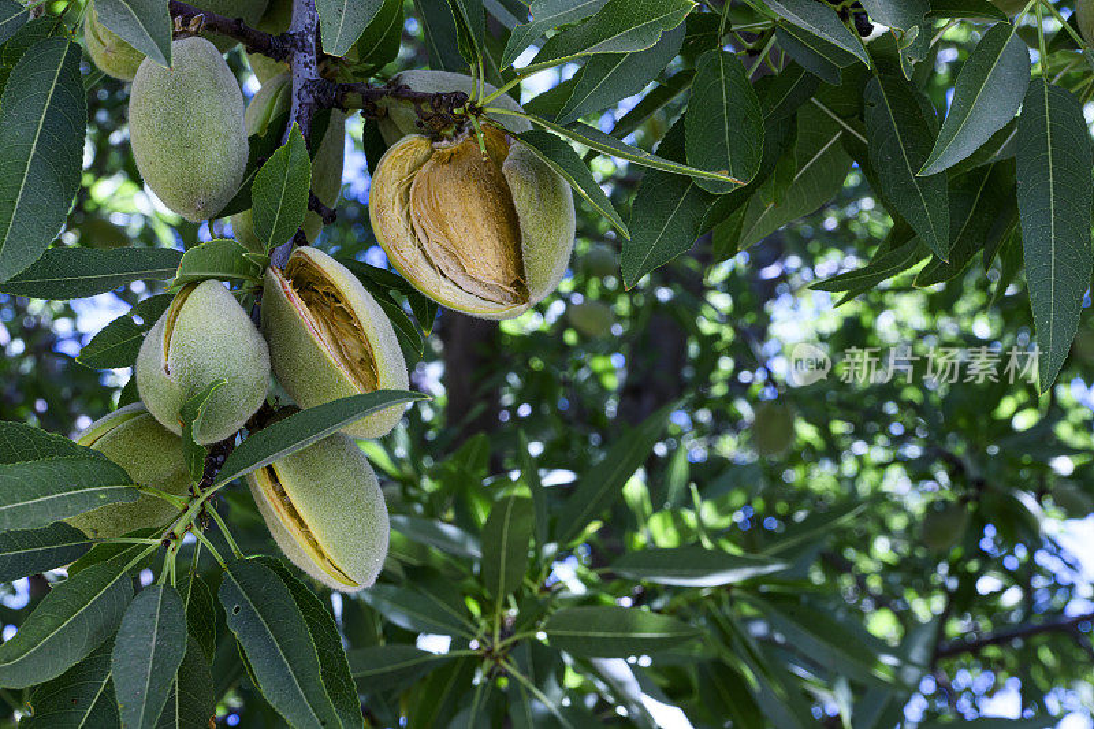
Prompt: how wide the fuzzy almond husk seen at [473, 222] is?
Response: Approx. 4.1 cm.

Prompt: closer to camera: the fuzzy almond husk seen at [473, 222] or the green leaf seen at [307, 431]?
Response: The green leaf.

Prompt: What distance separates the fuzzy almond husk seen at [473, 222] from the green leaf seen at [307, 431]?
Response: Approx. 8.0 cm.

